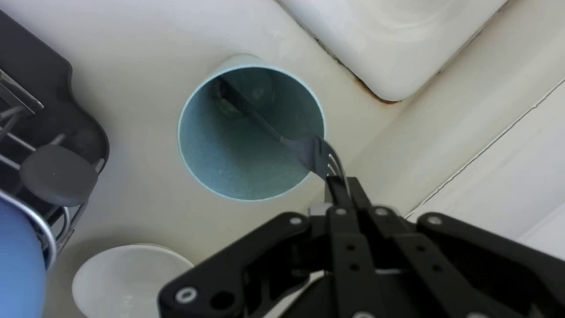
Prompt: Let me know the depth of the spot at (176,249). Roughly is fine. Use a full sentence.
Response: Seen from the camera, the spot at (176,249) lies at a depth of 38 cm.

Prompt: Please compute the straight-line distance between the spot at (227,15) and the spot at (24,52). Roughly is fine. Use a full sentence.
Response: The spot at (227,15) and the spot at (24,52) sit about 16 cm from each other.

Prompt: What depth would a depth sensor at the camera report for the spot at (197,43)? Roughly is fine. Use a full sentence.
Response: The spot at (197,43) is at a depth of 28 cm.

